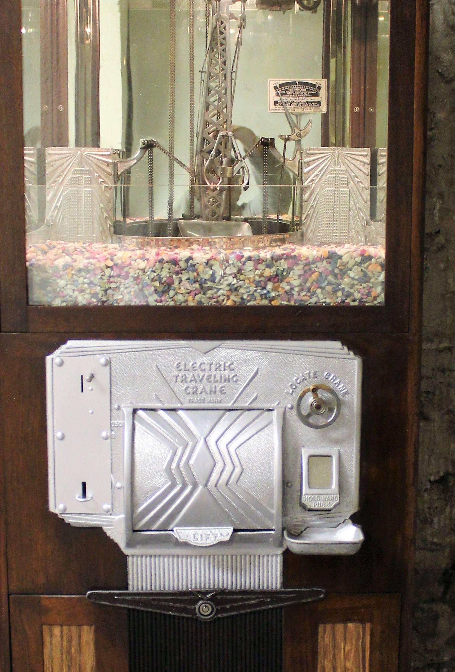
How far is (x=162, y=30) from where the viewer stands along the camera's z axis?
165cm

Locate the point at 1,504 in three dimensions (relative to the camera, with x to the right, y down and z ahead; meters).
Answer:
(-0.39, 0.29, 1.61)

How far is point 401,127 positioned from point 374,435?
514 mm

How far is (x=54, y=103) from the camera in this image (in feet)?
5.33

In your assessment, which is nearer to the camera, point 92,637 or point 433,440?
point 92,637

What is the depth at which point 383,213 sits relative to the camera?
1.61 metres

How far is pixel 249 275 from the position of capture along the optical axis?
1617mm

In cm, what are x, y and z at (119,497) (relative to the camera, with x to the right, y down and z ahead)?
(-18, 27, 157)

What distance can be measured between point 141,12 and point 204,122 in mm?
210

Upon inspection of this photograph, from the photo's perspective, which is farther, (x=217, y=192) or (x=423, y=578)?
(x=423, y=578)

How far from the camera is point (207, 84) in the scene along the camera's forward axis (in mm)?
1648

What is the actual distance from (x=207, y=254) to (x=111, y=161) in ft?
0.75

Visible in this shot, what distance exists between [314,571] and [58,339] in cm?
60

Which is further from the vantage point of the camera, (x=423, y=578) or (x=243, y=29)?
(x=423, y=578)

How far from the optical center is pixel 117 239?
5.36ft

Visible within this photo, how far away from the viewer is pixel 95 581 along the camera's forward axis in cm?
162

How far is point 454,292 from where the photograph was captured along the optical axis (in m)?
2.46

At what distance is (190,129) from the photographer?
165 cm

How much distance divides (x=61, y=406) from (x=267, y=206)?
495 mm

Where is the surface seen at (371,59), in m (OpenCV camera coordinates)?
(0.24, -0.46, 1.63)

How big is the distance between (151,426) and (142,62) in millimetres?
619
